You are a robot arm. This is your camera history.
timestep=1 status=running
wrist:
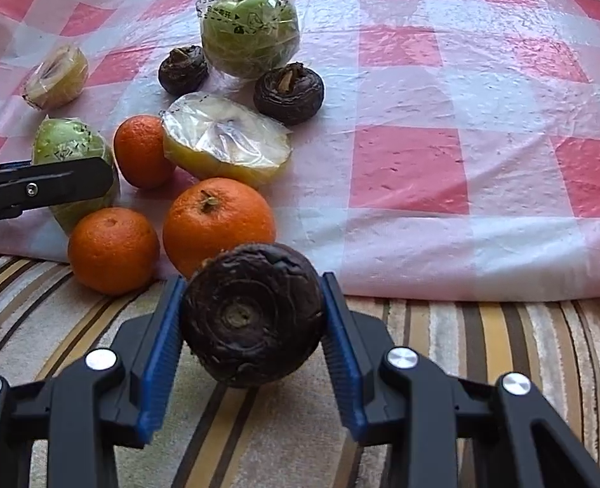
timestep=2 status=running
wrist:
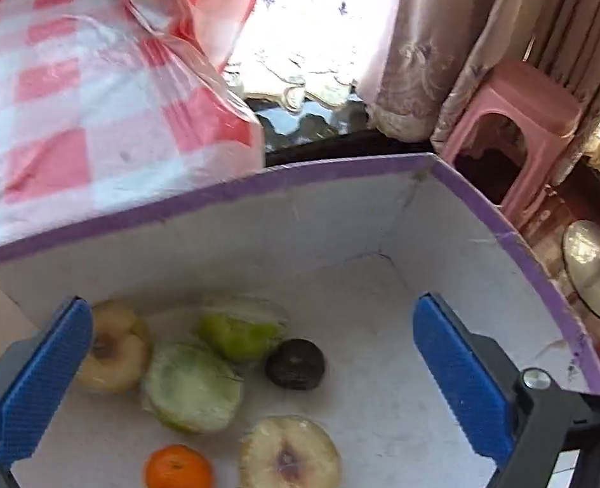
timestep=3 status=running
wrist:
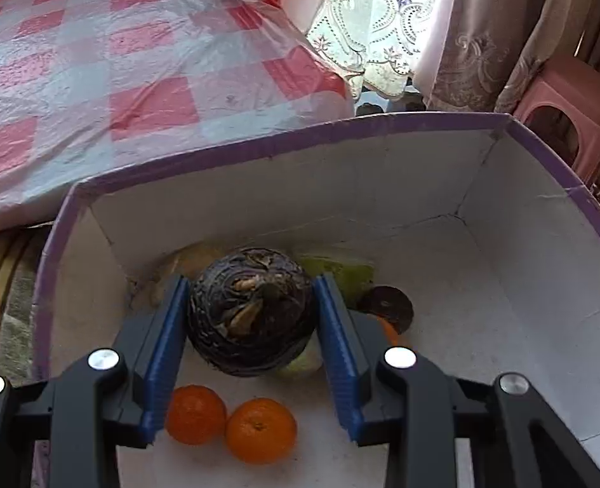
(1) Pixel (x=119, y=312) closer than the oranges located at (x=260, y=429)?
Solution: No.
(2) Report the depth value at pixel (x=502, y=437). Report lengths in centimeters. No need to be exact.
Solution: 6 cm.
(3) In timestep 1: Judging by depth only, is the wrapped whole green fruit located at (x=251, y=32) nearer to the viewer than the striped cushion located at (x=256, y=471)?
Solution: No.
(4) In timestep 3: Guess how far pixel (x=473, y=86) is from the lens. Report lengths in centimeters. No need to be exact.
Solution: 96 cm.
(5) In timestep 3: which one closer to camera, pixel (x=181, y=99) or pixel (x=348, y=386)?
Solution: Pixel (x=348, y=386).
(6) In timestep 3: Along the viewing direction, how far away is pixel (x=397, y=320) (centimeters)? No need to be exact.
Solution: 25 cm.
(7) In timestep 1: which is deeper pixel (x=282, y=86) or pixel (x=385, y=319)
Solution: Pixel (x=282, y=86).
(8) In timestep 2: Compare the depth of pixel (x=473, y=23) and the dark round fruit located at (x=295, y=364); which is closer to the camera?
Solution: The dark round fruit located at (x=295, y=364).
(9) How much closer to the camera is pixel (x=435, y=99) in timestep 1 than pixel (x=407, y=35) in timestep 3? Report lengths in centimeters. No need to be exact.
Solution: 79 cm.
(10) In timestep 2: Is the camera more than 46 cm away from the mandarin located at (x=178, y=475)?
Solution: No.
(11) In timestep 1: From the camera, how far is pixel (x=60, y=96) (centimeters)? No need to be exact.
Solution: 24 cm.
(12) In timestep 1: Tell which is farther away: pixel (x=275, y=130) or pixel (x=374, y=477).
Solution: Pixel (x=275, y=130).
